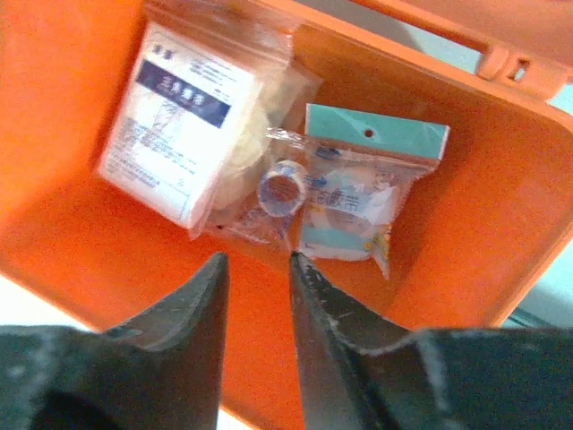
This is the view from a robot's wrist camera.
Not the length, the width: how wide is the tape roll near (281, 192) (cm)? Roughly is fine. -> Best guess: 3 cm.
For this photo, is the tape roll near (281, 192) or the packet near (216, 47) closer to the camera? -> Pretty sure it's the packet.
